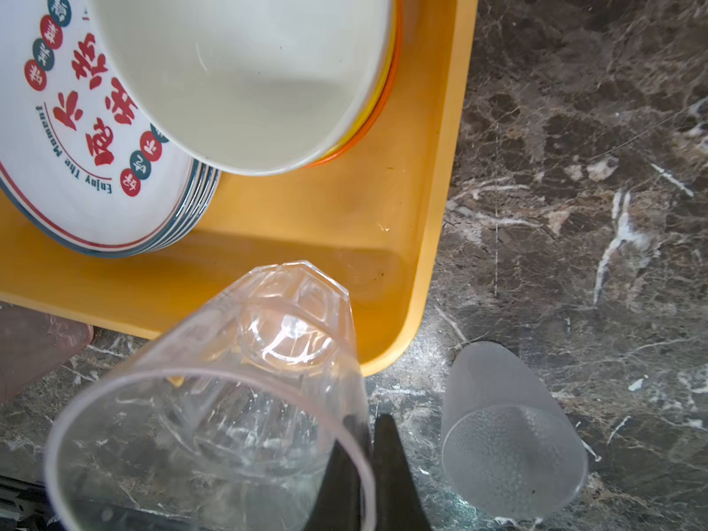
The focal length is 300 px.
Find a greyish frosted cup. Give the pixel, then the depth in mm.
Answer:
[509, 427], 154 mm

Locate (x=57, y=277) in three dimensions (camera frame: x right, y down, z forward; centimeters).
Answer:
(-23.0, 0.8, 24.4)

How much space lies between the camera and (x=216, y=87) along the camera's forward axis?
0.143 metres

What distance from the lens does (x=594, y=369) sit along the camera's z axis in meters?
0.209

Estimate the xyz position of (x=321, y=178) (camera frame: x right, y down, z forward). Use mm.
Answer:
(-23, -59, 217)

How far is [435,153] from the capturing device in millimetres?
130

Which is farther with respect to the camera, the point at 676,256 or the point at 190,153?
the point at 676,256

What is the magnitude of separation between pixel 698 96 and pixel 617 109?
3.9cm

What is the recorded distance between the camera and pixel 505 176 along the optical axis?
0.190 meters

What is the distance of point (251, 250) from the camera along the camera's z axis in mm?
247

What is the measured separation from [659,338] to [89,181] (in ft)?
1.390

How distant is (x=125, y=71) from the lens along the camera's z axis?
4.80 inches

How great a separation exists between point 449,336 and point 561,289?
0.084 metres

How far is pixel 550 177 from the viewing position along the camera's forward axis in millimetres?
183

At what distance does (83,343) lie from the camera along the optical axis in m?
0.323

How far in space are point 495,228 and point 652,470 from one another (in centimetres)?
21.8

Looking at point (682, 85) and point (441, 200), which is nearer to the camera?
point (441, 200)

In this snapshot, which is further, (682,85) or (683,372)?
(683,372)
